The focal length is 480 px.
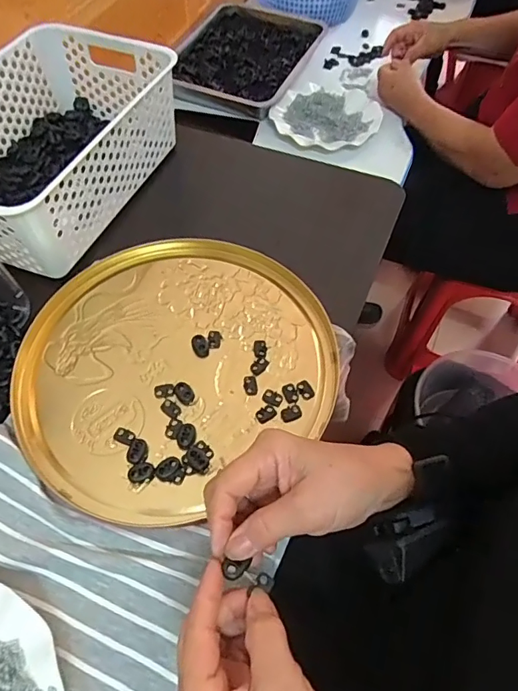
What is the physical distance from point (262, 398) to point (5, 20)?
0.57 meters

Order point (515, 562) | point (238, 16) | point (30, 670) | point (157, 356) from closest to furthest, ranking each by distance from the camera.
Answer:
point (30, 670), point (515, 562), point (157, 356), point (238, 16)

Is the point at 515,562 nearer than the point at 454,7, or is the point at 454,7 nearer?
the point at 515,562

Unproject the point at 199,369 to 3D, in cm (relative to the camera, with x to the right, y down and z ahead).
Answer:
(-5.7, 2.3, 45.9)

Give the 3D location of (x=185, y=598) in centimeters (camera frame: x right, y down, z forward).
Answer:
(-5.5, 18.8, 35.8)

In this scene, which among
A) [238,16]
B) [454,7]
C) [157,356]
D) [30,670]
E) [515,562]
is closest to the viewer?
[30,670]

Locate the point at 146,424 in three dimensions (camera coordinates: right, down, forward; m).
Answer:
(-0.100, 0.070, 0.430)

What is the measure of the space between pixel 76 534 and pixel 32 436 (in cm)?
9.9

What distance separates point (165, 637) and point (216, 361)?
22.9 cm

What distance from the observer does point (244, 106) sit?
2.764 ft

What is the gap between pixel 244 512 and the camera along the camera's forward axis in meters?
0.34

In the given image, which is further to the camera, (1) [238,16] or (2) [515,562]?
(1) [238,16]

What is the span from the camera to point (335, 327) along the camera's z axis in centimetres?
47.8

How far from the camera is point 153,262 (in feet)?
1.73

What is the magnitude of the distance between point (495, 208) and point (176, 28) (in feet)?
2.26

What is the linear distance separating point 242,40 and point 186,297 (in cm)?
73.6

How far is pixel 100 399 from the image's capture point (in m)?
0.44

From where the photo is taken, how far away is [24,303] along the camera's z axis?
0.49 m

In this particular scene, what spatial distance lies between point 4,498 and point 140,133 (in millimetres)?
411

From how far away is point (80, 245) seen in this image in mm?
527

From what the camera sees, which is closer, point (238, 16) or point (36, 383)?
point (36, 383)

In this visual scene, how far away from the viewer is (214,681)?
0.26m

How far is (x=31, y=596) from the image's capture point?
359mm
